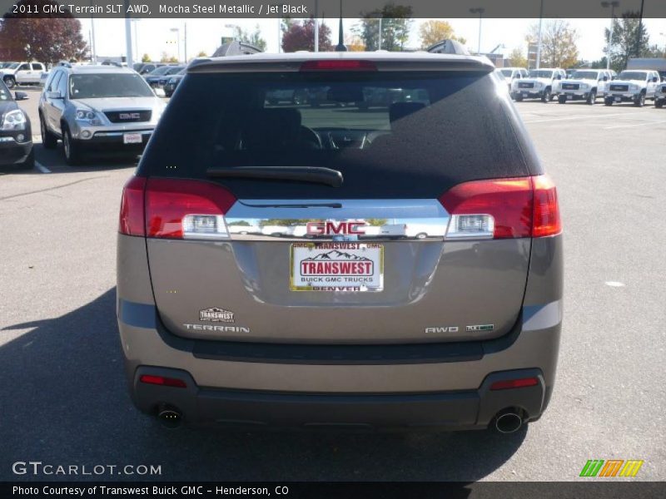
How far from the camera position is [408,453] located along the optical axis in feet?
12.2

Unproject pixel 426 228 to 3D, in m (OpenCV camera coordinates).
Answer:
(0.36, -0.08, 2.90)

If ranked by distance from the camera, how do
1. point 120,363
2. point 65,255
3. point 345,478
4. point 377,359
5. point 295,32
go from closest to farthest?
point 377,359
point 345,478
point 120,363
point 65,255
point 295,32

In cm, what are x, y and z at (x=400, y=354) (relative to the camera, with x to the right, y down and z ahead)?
(26, 41, 297)

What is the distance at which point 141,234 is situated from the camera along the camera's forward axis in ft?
10.1

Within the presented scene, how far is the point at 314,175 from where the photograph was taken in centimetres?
289

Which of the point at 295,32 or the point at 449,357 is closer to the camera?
the point at 449,357

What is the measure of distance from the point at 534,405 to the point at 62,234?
6705 millimetres

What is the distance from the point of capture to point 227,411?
3035mm

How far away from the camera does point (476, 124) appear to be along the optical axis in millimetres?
3049

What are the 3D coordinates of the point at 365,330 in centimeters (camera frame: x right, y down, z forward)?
(13, 32, 296)

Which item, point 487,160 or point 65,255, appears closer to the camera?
point 487,160

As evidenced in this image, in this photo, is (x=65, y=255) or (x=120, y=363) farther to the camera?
(x=65, y=255)

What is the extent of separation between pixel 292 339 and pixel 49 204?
27.4 ft

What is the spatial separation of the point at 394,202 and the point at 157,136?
1.03 meters

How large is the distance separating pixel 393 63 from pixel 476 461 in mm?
1911

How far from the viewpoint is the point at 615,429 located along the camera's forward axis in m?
3.95

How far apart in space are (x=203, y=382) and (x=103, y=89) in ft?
44.6

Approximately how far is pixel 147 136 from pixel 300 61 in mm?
11782

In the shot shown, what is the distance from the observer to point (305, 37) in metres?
69.5

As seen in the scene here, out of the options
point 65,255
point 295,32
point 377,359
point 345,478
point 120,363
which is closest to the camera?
point 377,359

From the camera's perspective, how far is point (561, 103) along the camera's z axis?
4694cm

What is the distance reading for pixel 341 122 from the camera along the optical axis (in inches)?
166
